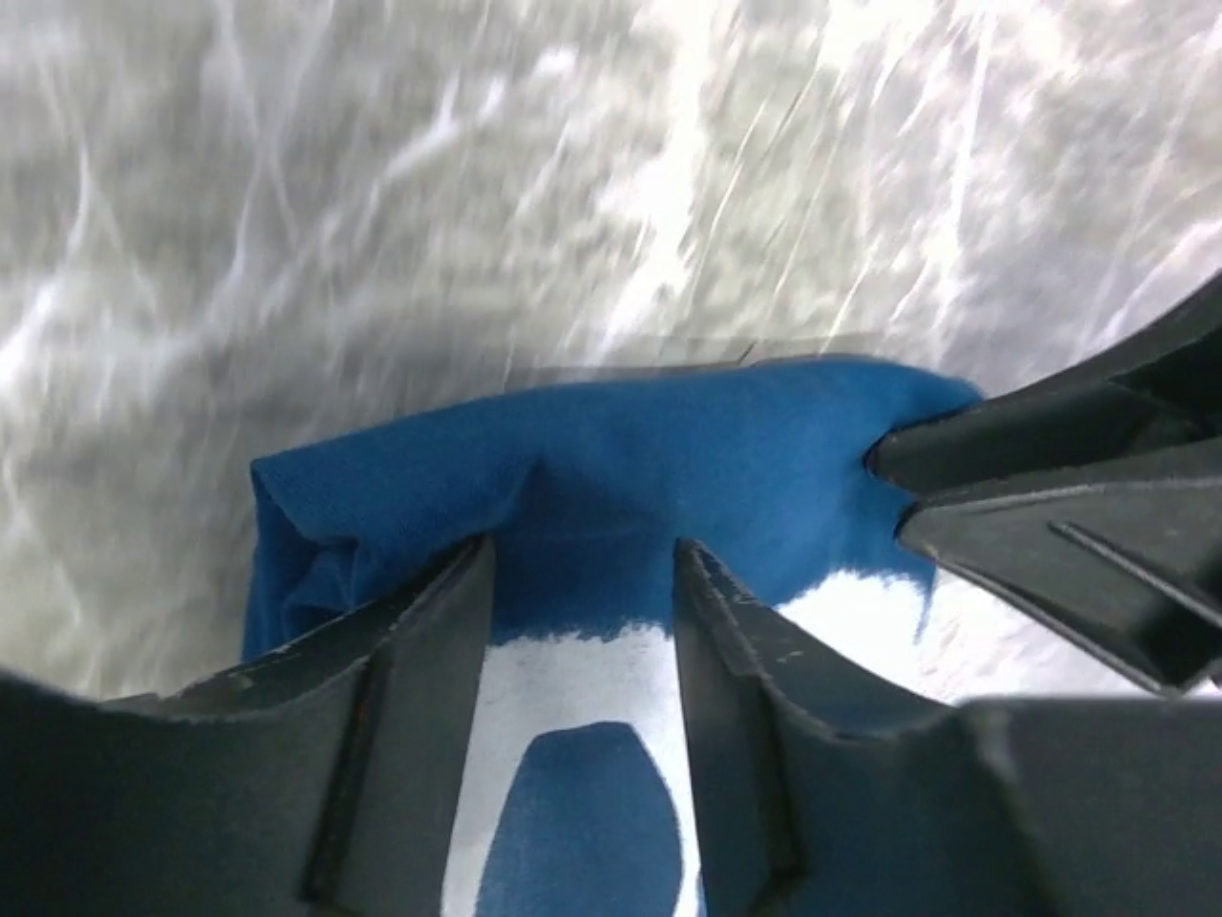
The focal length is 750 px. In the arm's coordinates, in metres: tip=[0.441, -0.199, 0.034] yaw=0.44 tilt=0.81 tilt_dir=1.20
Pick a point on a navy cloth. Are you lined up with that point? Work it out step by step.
Navy cloth: pixel (587, 476)
Spot straight below the gripper: (560, 540)
Error right in the picture ~ 0.005 m
Error up in the picture ~ 0.014 m
Picture right, in the arm's axes = (cos(yaw), sin(yaw)) = (cos(0.44), sin(0.44)) = (0.905, 0.426)
Picture up, in the arm's axes = (-sin(yaw), cos(yaw)) = (-0.426, 0.905)
Move = error right * picture right + error up * picture up = 0.005 * (0.905, 0.426) + 0.014 * (-0.426, 0.905) = (-0.001, 0.015) m
New position = tip + move = (0.441, -0.199) + (-0.001, 0.015) = (0.440, -0.184) m
Distance to move = sqrt((-0.001)**2 + 0.015**2) = 0.015 m
Lined up (within 0.02 m)? 0.015 < 0.02, so yes
